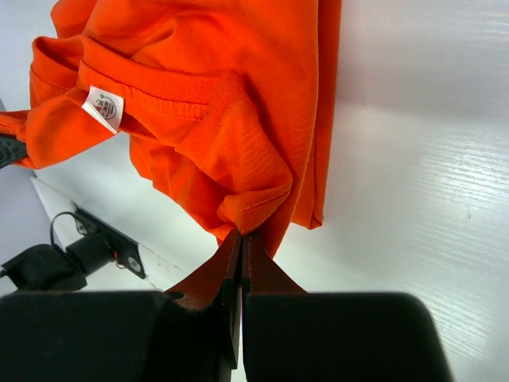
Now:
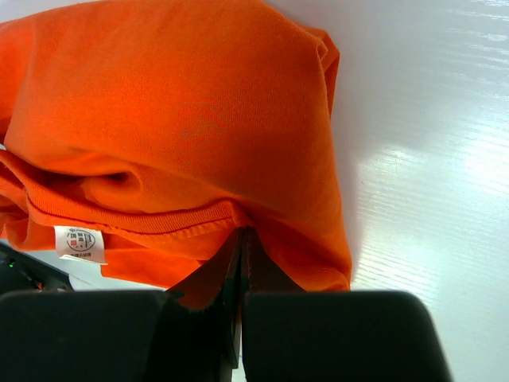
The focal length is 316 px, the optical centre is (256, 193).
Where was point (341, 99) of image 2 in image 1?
[341, 27]
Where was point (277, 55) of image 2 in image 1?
out of view
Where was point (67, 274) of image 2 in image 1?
[137, 244]
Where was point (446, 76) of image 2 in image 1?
out of view
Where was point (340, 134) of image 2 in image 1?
[343, 58]
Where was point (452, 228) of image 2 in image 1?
[446, 137]
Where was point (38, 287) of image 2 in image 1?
[115, 256]
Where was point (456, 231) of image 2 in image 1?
[449, 140]
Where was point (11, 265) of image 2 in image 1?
[98, 233]
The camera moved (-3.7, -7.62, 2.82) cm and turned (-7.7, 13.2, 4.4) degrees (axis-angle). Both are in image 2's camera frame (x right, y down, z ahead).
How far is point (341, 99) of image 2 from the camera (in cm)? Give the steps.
Match in image 1: (341, 27)
Lens distortion: small
Corrected for the turn = (341, 27) rotated by (7.7, -13.2, -4.4) degrees = (255, -29)
Shift in y = -29 - 99 = -128 px
Pixels from centre = -29 - 193 = -222 px
Depth = (focal length * move down - pixels from centre * move ahead) / shift = (316 * (-7.62) - (-222) * 2.82) / (-128) = (-2407.92 - (-626.04)) / (-128) = -1781.88 / (-128) = 13.9 cm
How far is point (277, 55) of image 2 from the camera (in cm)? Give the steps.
Match in image 1: out of view, so can't triangulate
Estimated depth ≈ 10.0 cm
